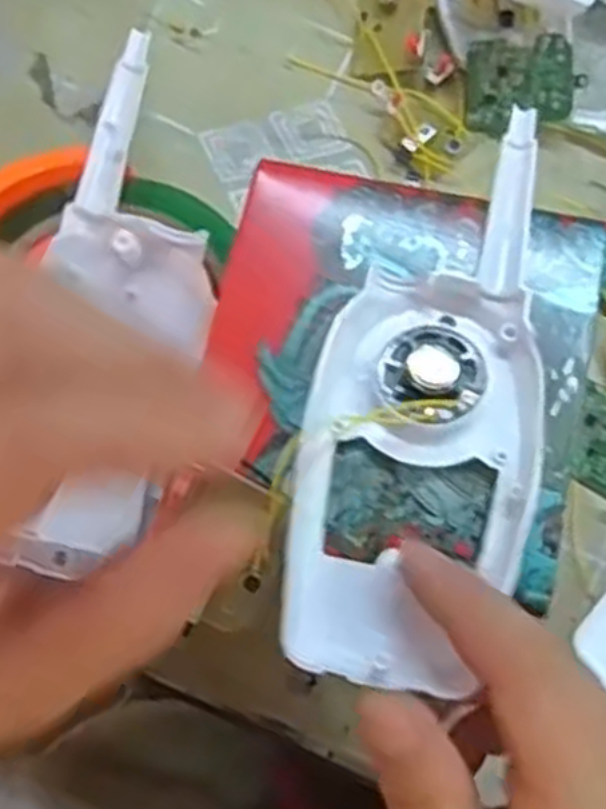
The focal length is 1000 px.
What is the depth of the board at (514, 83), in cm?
39.7
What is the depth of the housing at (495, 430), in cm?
26.8
